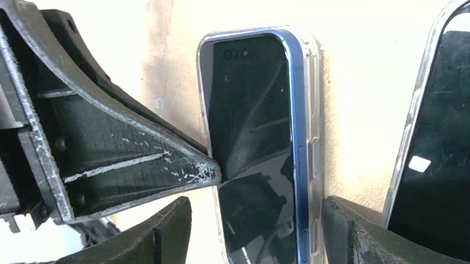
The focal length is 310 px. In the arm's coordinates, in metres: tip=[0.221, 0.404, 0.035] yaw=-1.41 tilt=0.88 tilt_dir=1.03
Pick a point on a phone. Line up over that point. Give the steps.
Phone: pixel (259, 80)
Going straight down, the gripper lands at: (263, 199)
Error right in the image ≈ 0.000 m
Error up in the image ≈ 0.057 m
Image right, in the arm's axes = (cos(yaw), sin(yaw)) = (cos(-1.41), sin(-1.41)) = (0.160, -0.987)
Image up, in the arm's axes = (-sin(yaw), cos(yaw)) = (0.987, 0.160)
Move = error right · image right + error up · image up = 0.000 · (0.160, -0.987) + 0.057 · (0.987, 0.160) = (0.056, 0.009) m
Goal = tip + move = (0.221, 0.404) + (0.056, 0.009) = (0.277, 0.413) m
Distance to move = √(0.056² + 0.009²) = 0.057 m
Already lined up (within 0.02 m)? 0.057 ≥ 0.02, so no
